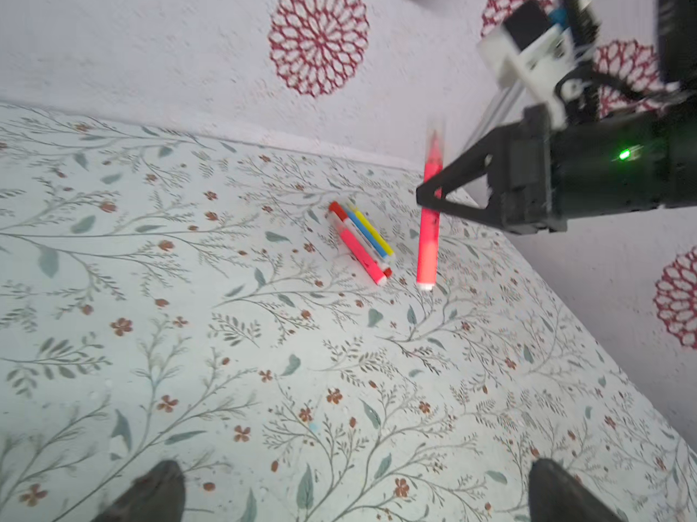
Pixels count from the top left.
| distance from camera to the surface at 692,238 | 574 mm |
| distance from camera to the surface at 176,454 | 272 mm |
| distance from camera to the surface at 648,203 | 210 mm |
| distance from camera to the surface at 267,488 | 279 mm |
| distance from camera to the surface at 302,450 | 310 mm |
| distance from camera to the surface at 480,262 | 660 mm |
